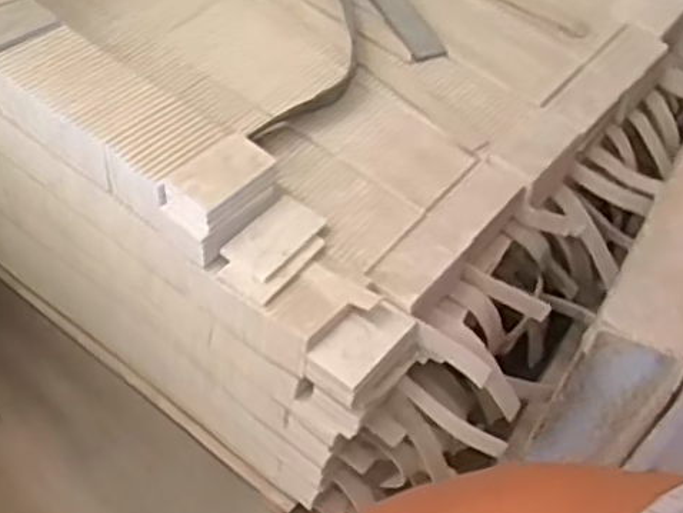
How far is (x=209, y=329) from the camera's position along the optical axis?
3.917 ft

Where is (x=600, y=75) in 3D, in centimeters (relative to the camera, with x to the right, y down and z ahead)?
(45.5, -32.1, 161.8)

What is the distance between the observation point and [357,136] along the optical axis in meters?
1.376

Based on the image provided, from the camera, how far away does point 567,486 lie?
34.8cm

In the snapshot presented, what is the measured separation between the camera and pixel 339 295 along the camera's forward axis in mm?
1108

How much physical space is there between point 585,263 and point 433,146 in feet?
1.402

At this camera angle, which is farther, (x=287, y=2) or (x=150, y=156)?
(x=287, y=2)

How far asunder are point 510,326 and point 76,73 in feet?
2.810

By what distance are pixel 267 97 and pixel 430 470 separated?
0.662 m

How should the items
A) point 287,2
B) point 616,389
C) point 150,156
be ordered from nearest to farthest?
point 616,389
point 150,156
point 287,2

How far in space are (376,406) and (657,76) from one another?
3.138 ft

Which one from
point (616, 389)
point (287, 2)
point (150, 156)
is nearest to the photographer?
point (616, 389)

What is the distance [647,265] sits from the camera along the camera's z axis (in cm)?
82.1

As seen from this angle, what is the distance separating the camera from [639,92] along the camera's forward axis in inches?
66.87

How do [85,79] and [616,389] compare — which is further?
[85,79]

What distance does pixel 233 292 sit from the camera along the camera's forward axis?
108.5 cm

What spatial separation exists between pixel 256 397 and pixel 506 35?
0.892 metres

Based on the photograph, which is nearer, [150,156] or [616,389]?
[616,389]

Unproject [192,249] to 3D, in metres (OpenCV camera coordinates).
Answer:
(-0.208, -0.009, 1.092)

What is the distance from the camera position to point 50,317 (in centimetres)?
157.7

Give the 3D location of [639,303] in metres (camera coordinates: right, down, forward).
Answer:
(0.262, 0.047, 0.785)

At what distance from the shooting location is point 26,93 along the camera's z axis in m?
1.140

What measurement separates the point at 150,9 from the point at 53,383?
75.5 cm
